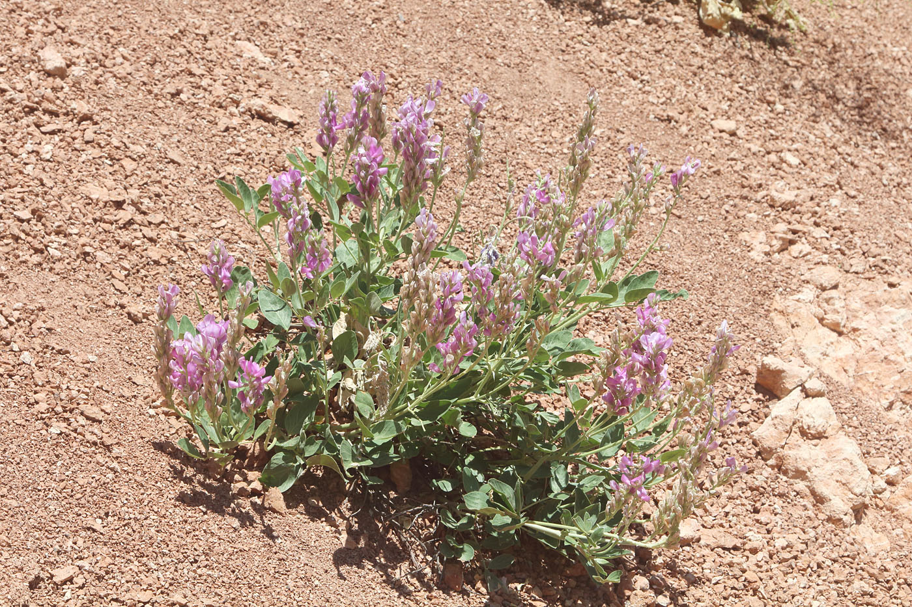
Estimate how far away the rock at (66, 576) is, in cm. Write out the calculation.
Edges: (51, 579), (78, 570)
True span ≈ 8.5 cm
Apparent span = √((78 − 51)² + (579 − 570)²) = 28 px
Focal length ≈ 900 px
Depth = focal length × true span ÷ apparent span = 900 × 8.5 ÷ 28 = 273.2 cm
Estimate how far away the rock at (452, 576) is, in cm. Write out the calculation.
Edges: (454, 560), (452, 590)
True span ≈ 11.1 cm
Apparent span = √((454 − 452)² + (590 − 560)²) = 30 px
Depth = focal length × true span ÷ apparent span = 900 × 11.1 ÷ 30 = 333.0 cm
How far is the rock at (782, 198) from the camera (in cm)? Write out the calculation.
Edges: (767, 199), (796, 199)
True span ≈ 17.4 cm
Apparent span = 796 − 767 = 29 px
Depth = focal length × true span ÷ apparent span = 900 × 17.4 ÷ 29 = 540.0 cm
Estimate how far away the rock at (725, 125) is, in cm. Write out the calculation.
Edges: (710, 123), (737, 128)
True span ≈ 17.1 cm
Apparent span = √((737 − 710)² + (128 − 123)²) = 27 px
Depth = focal length × true span ÷ apparent span = 900 × 17.1 ÷ 27 = 570.0 cm
